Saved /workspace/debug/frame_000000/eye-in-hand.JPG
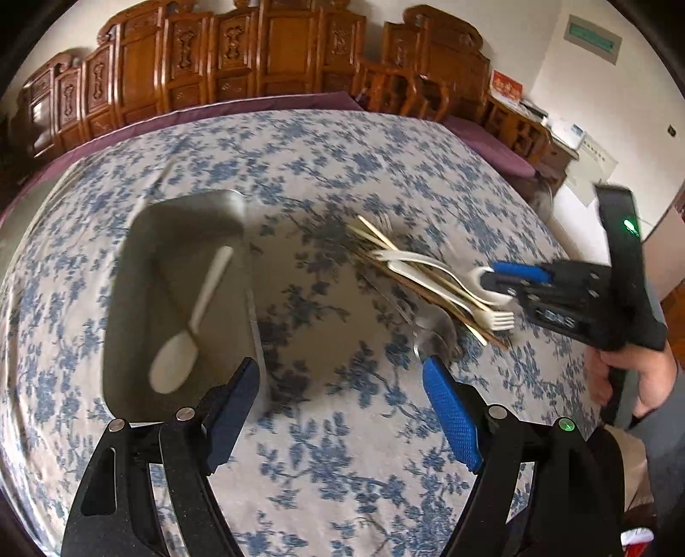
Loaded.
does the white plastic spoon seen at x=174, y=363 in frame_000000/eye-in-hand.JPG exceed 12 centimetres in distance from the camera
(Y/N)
Y.

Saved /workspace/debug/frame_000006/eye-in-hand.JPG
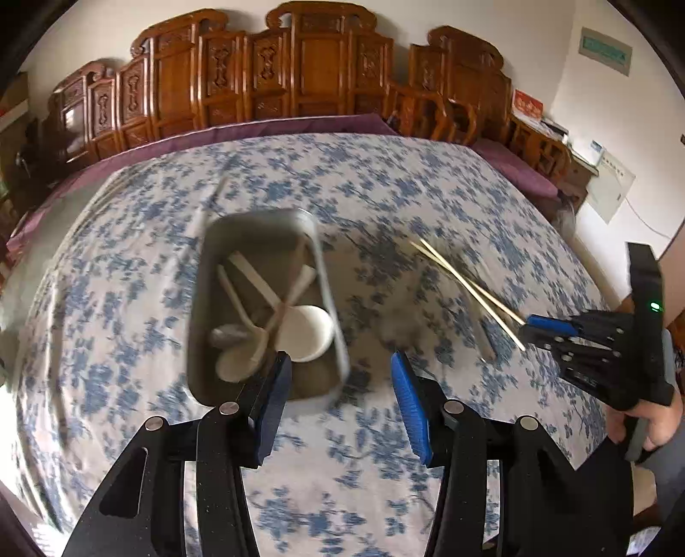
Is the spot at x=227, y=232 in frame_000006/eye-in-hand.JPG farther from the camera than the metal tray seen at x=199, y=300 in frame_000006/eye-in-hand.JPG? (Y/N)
Y.

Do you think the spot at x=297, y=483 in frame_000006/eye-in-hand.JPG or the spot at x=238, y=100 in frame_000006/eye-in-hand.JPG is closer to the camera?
The spot at x=297, y=483 in frame_000006/eye-in-hand.JPG.

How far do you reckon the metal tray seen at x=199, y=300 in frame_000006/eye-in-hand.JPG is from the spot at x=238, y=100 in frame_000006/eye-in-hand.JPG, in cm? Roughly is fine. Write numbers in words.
One hundred nineteen centimetres.

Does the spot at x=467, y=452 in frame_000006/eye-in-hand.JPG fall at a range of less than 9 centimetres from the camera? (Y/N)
Y.

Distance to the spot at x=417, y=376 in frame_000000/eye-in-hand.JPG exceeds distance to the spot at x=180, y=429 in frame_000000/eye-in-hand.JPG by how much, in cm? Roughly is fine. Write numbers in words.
Fifteen centimetres.

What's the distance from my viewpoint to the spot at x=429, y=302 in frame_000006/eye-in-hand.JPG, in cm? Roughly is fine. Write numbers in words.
Twenty-nine centimetres.

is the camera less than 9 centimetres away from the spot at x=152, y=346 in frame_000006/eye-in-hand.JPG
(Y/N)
N.

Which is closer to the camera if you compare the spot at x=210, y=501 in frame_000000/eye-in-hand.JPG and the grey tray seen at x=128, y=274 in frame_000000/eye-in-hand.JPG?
The spot at x=210, y=501 in frame_000000/eye-in-hand.JPG.

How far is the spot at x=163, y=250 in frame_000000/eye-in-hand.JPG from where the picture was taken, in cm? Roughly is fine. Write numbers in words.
Twenty-four centimetres.

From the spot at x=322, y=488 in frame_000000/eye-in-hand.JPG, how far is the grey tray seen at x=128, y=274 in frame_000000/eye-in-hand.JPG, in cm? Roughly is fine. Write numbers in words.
Twenty-four centimetres.

